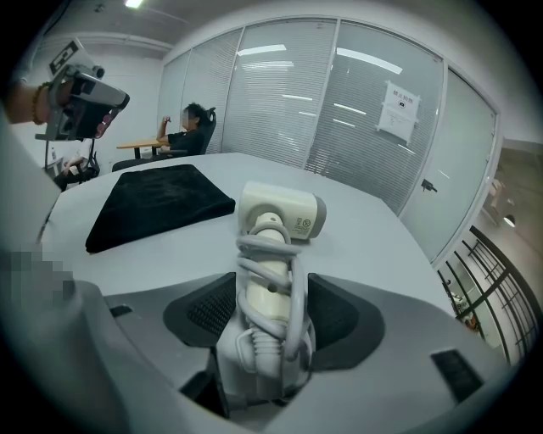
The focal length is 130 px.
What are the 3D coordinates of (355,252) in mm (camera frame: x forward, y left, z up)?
(202, -149, -73)

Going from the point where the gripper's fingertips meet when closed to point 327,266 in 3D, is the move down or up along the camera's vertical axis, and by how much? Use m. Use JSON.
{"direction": "down", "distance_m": 0.026}

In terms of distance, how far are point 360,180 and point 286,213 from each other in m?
1.238

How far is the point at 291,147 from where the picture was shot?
1199 mm

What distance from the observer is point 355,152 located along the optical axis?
3.176ft

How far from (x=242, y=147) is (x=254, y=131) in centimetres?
24.6

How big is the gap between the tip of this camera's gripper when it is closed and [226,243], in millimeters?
81

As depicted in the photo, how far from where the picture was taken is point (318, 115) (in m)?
0.965

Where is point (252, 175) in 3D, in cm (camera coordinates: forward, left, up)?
(44.2, 6.6, 12.4)

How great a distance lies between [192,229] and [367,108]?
1422 millimetres

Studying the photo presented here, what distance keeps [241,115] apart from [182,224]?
5.154 ft

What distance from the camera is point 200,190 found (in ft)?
0.825

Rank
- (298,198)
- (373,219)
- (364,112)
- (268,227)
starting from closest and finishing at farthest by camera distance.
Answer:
(268,227)
(298,198)
(373,219)
(364,112)

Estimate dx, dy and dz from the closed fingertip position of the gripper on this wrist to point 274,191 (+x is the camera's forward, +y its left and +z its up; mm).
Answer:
(35, -10, 74)

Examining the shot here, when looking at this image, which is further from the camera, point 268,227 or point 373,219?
point 373,219

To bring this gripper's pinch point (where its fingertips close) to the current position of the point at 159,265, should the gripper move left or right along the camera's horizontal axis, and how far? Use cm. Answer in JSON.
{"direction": "left", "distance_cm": 11.9}

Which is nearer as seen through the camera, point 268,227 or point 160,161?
point 268,227

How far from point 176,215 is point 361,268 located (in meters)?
0.297

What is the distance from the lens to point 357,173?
1.026 metres

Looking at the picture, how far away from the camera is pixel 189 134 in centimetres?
100.9

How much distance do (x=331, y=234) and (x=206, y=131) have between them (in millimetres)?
1375

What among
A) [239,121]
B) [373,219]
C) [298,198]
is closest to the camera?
[298,198]

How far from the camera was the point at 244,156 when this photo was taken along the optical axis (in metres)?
0.786

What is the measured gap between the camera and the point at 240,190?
31.9cm

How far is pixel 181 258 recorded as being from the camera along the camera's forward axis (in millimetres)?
129

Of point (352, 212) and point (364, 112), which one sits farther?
point (364, 112)

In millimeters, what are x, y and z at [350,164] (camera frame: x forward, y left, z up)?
(1027, -717, 418)
